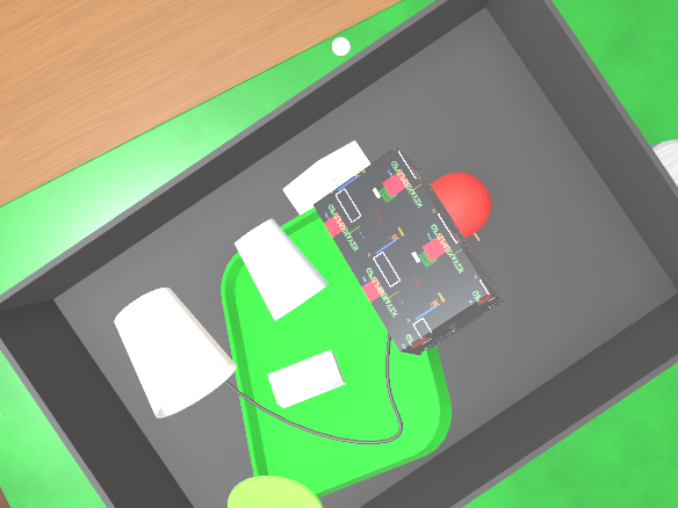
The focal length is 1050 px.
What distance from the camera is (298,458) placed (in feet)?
3.53

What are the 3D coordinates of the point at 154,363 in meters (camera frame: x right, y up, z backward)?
(-0.168, -0.100, -0.965)

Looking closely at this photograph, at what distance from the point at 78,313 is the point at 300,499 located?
34.5cm

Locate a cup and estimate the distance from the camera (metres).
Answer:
(279, 268), 1.044 metres

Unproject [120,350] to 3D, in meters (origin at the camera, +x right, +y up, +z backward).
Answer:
(-0.246, -0.109, -1.191)

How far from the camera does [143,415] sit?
3.911 ft

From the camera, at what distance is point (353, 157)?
3.677 ft

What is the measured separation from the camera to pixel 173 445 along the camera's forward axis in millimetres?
1192

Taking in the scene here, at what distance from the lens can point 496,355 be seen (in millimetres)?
1182

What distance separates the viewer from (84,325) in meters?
1.19

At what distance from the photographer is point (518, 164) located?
1.18m

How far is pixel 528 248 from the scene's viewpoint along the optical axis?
1.18m

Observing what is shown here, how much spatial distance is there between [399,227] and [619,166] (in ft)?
0.91

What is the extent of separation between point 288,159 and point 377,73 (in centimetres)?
14.3

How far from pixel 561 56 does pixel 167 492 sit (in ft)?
2.02
